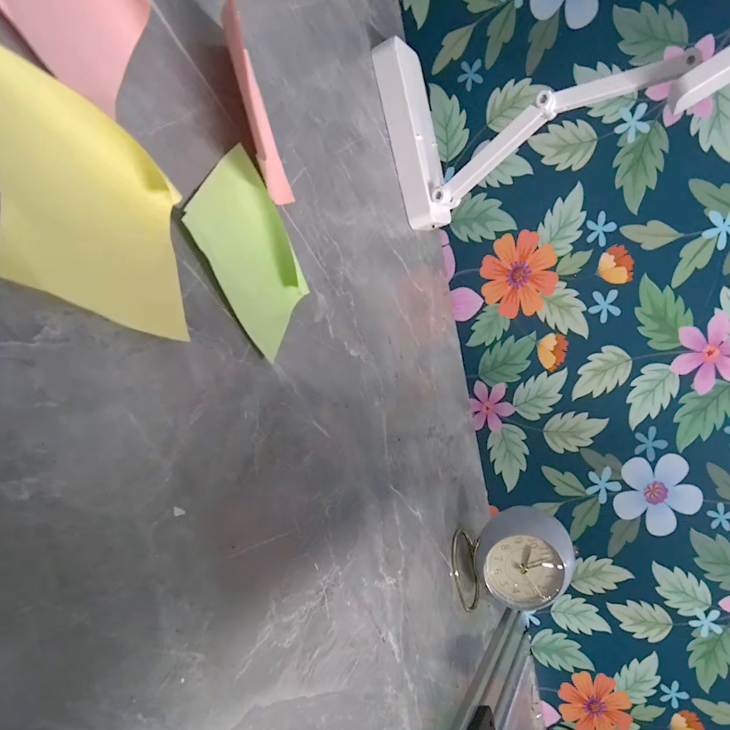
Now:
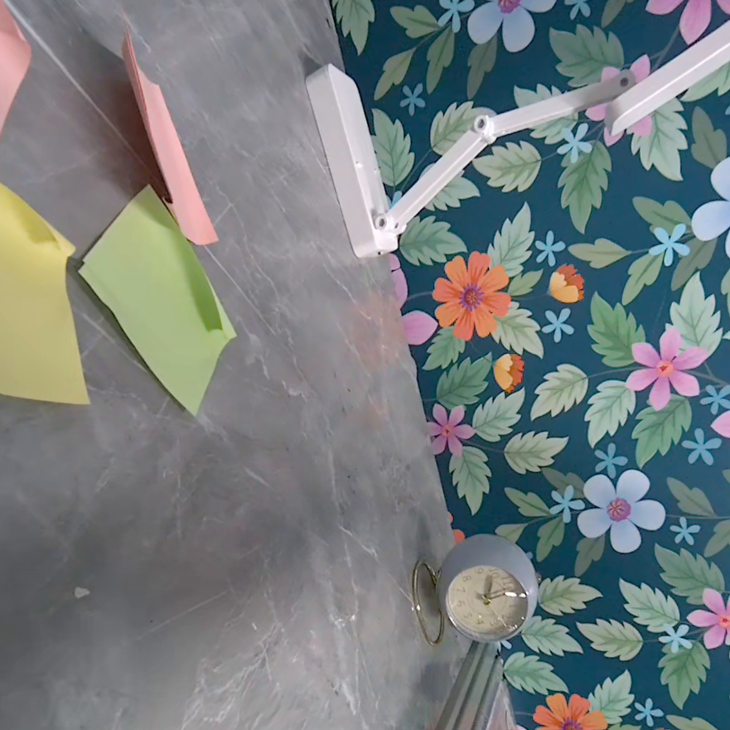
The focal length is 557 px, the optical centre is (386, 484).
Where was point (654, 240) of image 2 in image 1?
[708, 223]
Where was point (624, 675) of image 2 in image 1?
[651, 657]
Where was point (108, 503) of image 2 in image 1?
[201, 435]
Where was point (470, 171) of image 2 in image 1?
[525, 148]
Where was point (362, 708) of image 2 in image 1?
[405, 658]
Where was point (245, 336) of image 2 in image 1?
[315, 295]
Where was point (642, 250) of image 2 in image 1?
[695, 233]
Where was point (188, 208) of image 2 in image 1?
[272, 168]
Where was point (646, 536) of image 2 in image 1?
[682, 520]
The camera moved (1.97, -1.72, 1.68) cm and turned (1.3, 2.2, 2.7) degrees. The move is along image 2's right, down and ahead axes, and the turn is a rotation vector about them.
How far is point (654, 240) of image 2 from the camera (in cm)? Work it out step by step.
Match in image 1: (708, 223)
Lens distortion: small, but non-square pixels can throw off triangulation
Depth: about 55.6 cm
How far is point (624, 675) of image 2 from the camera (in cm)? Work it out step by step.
Match in image 1: (651, 657)
Lens distortion: small, but non-square pixels can throw off triangulation
Depth: about 65.7 cm
